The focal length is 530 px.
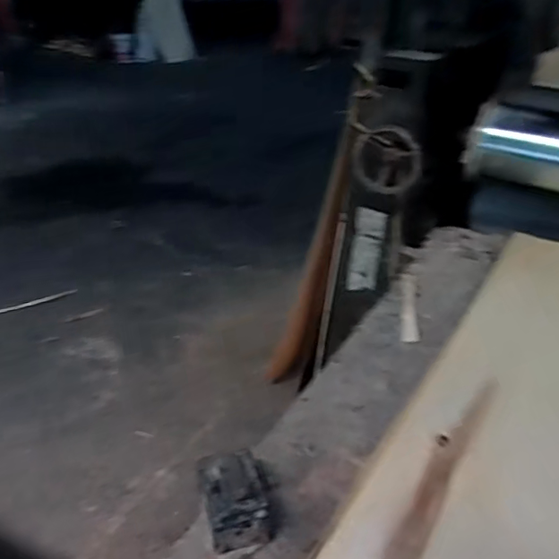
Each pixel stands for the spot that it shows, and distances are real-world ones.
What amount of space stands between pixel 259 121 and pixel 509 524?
6.916ft

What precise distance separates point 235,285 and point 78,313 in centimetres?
68.6

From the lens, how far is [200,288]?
246.1cm

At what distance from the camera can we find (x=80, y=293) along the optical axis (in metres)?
2.39

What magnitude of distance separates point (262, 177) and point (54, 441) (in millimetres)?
1381

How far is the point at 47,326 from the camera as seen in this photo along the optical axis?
2.07 metres

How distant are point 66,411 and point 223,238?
105.2 cm

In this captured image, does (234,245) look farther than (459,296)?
Yes

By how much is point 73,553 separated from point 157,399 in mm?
531

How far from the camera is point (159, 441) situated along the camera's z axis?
65.43 inches

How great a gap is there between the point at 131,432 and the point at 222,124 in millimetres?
1530

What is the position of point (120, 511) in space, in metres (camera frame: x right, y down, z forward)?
(-0.444, 0.649, 1.468)

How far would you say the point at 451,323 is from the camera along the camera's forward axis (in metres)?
1.06

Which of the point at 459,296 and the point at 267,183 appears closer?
the point at 459,296

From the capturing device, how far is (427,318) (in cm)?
101.4

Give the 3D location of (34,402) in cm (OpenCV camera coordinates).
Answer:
(-81.6, 41.0, 175.2)

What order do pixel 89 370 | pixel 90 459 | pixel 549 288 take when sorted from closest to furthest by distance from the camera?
pixel 549 288 < pixel 90 459 < pixel 89 370

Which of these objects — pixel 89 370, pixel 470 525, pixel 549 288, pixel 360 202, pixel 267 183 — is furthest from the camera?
pixel 267 183

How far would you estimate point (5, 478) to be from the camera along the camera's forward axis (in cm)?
153.7

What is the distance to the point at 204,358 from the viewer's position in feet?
6.50

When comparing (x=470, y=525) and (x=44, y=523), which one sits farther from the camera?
(x=44, y=523)

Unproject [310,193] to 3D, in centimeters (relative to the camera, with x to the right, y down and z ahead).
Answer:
(13.3, -36.9, 226.7)

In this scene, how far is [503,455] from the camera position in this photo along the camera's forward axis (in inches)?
27.54
